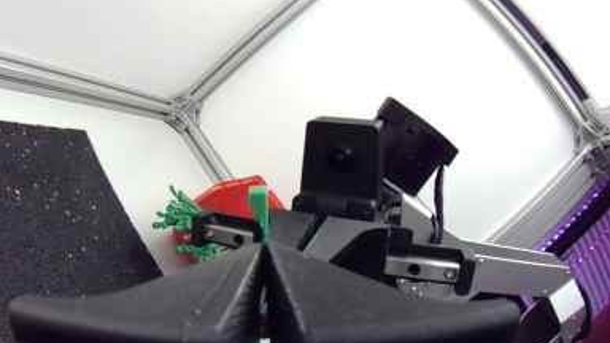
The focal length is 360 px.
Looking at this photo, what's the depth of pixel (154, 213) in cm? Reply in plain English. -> It's about 54.9 centimeters away.
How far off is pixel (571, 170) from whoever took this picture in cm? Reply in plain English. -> About 64.1 centimeters from the camera.
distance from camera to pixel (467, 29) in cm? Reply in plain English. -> Roughly 72.3 centimeters.
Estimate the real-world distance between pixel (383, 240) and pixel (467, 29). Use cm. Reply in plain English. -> About 74.0 centimeters.
